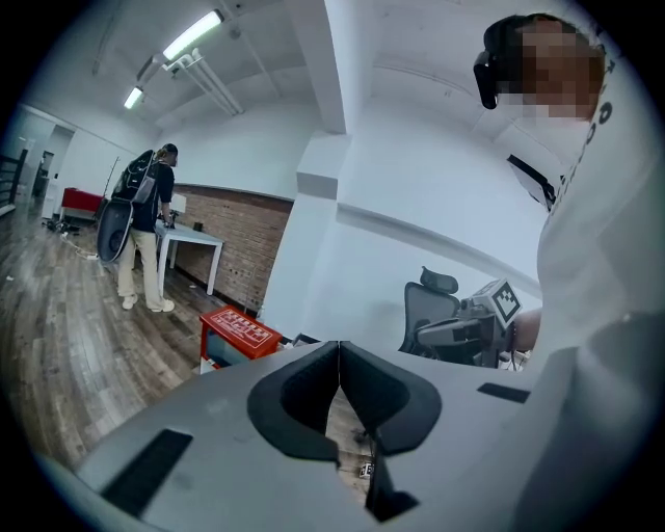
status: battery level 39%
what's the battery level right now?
it's at 39%
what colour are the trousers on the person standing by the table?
they're a light cream or beige colour.
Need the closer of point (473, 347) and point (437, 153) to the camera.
Point (473, 347)
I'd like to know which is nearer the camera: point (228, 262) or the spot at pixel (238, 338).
The spot at pixel (238, 338)
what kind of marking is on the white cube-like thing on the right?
it has a black and white square marker pattern, like a fiducial tag.
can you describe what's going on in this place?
it's a roomy indoor space with white walls, a wood-look floor and a stretch of brick. someone with a backpack stands at a table on the left, while another person in a white top is close by on the right near an office chair. the dark jaws of a gripper show at the bottom.
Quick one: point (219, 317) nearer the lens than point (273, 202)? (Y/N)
Y
